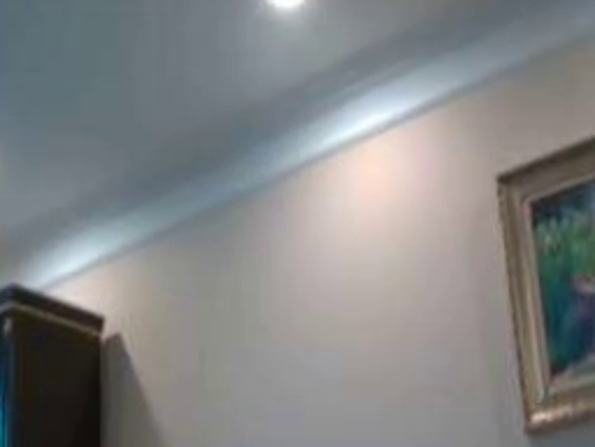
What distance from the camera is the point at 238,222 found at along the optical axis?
3.116 metres

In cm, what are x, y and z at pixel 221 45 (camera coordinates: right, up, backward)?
(-24.7, 46.1, -282.5)

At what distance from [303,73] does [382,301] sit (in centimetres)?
72.4

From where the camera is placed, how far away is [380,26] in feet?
8.903

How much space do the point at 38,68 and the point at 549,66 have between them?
1.799 meters

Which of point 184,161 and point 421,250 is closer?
point 421,250

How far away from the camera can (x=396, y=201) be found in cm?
269.5

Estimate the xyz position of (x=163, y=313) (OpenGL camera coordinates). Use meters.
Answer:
(-0.525, -0.280, -3.246)

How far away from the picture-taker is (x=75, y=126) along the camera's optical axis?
3201 mm

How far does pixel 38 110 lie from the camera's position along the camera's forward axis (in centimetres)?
313.1

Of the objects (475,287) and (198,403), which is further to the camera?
(198,403)

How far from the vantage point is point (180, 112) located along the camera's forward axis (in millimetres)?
3109

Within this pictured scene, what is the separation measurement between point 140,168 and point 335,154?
912 mm

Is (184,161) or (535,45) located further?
(184,161)

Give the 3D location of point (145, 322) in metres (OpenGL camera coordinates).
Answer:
(-0.608, -0.313, -3.300)

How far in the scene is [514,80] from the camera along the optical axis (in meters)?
2.533

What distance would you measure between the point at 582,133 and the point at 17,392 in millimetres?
2173

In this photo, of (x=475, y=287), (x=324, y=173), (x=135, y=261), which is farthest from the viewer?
(x=135, y=261)

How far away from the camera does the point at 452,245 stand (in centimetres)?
251.5

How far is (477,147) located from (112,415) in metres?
1.732

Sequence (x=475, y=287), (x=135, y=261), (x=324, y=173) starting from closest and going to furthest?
(x=475, y=287), (x=324, y=173), (x=135, y=261)

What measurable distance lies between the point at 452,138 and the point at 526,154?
0.290 meters

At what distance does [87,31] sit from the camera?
9.233 ft
